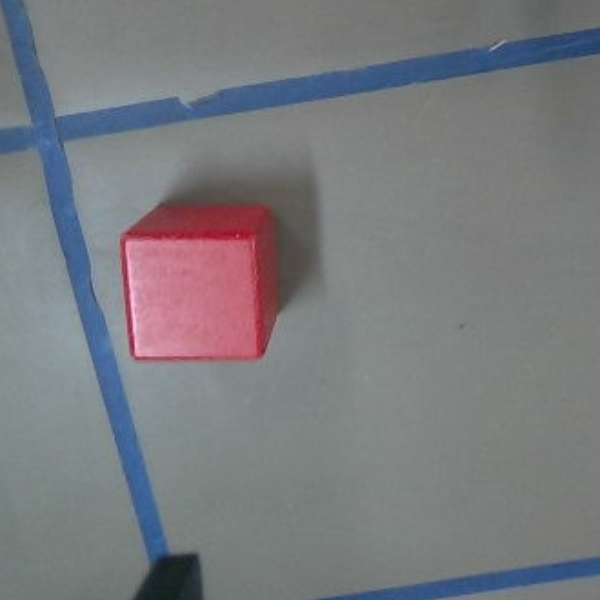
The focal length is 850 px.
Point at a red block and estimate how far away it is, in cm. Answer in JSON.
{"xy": [199, 268], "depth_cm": 29.9}
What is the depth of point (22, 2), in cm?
32.5
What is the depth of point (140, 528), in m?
0.39
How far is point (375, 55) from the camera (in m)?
0.33
